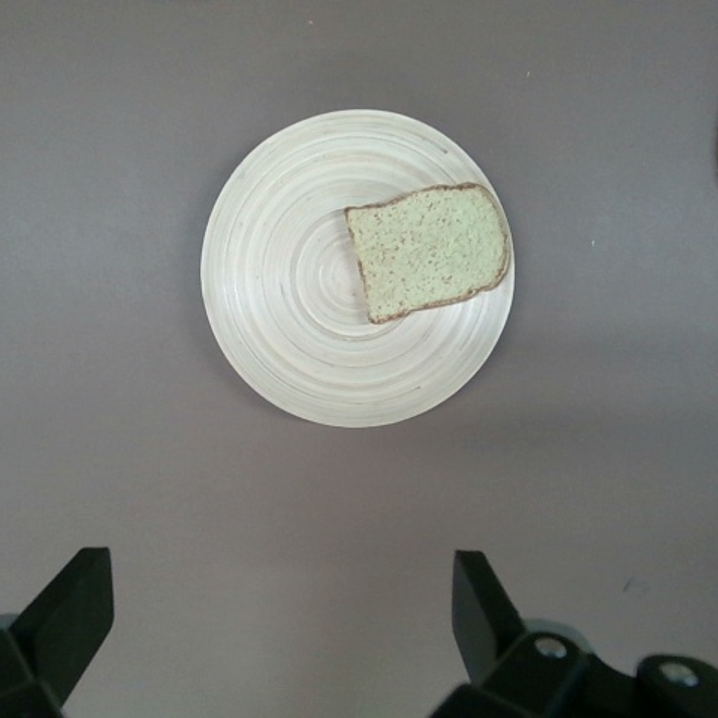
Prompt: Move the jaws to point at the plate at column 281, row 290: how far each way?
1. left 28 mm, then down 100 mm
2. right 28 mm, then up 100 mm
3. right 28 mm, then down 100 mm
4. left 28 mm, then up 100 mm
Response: 4.

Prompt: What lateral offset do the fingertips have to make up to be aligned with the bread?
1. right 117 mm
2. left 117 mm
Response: 1.

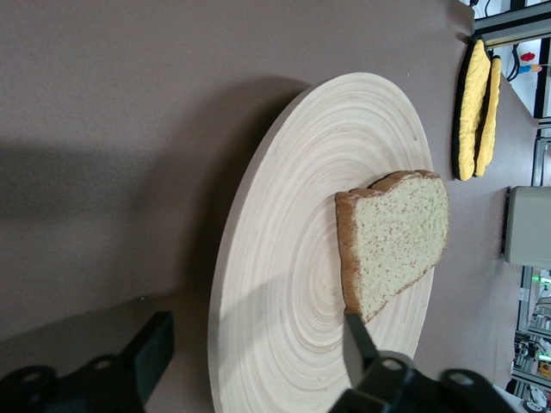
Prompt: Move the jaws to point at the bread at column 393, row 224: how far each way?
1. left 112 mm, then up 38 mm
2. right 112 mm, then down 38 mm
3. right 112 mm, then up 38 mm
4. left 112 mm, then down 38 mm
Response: 3.

